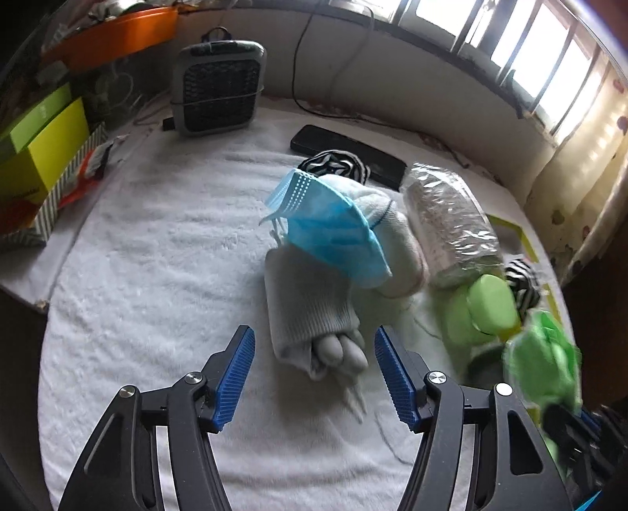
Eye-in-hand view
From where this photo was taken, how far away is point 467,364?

about 0.182 meters

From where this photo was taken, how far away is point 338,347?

about 0.126 meters

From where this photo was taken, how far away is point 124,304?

about 0.144 meters

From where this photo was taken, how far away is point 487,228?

about 0.182 meters

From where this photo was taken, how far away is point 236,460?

about 0.112 meters

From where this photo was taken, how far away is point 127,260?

about 0.161 meters

